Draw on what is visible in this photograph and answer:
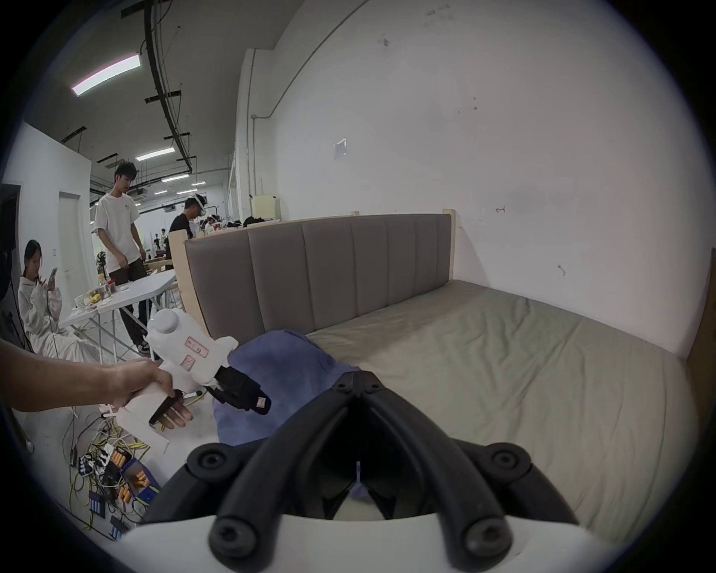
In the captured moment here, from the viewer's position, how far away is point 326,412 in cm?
7.2

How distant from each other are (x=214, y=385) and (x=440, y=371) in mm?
467

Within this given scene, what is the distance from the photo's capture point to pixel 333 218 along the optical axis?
0.64m

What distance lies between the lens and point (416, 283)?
91.7 centimetres

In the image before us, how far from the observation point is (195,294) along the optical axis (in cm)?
44.5

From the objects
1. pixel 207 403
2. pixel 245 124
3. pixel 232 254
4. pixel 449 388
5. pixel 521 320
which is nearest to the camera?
pixel 449 388

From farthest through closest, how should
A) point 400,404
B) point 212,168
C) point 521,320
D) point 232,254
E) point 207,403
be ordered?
point 212,168, point 207,403, point 521,320, point 232,254, point 400,404

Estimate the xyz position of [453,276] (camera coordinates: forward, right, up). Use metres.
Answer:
(1.122, 0.541, 0.056)

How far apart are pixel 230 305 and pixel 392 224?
0.60 meters

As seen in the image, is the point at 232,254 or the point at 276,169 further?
the point at 276,169

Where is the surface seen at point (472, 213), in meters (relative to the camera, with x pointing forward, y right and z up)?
(0.938, 0.583, 0.370)

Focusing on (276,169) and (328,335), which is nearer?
(328,335)

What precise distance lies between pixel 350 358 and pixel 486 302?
62.1 cm

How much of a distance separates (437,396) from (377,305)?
18.25 inches

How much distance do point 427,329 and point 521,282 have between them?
1.937 ft

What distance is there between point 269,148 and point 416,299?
424.5 cm

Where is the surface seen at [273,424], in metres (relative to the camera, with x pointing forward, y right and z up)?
(0.330, -0.161, -0.264)

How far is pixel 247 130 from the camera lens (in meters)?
3.10

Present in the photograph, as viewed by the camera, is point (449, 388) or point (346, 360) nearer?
point (449, 388)

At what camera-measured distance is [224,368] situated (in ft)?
0.92

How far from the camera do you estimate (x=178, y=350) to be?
0.21m

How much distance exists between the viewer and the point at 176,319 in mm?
223

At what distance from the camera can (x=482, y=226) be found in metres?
0.91
